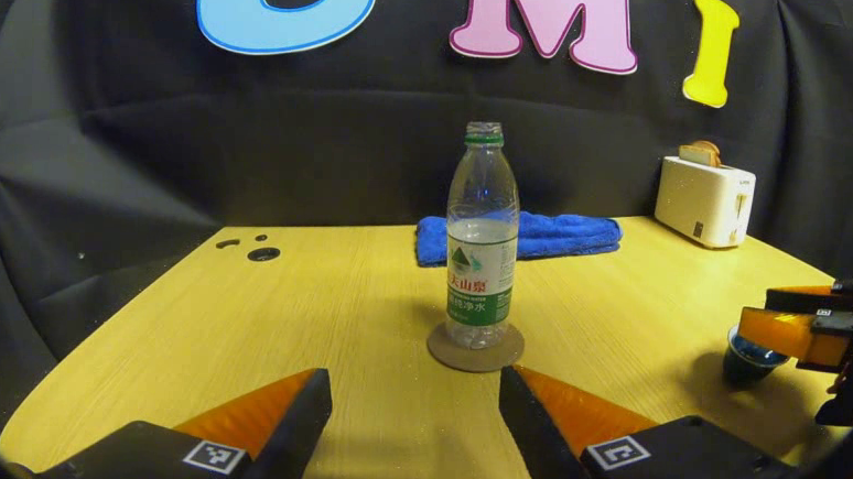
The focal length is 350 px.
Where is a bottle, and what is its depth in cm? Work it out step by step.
Position in the image: (483, 204)
Edges: (447, 235), (517, 235)
Apparent size = 517 - 447 = 70 px
Actual size ≈ 5.7 cm
Distance from the camera = focal length · actual size / apparent size = 350 · 5.7 / 70 = 28.5 cm
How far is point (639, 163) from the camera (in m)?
0.607
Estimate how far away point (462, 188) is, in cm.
27.4
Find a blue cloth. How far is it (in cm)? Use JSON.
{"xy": [565, 235], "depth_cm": 53.0}
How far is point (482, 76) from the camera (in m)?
0.504
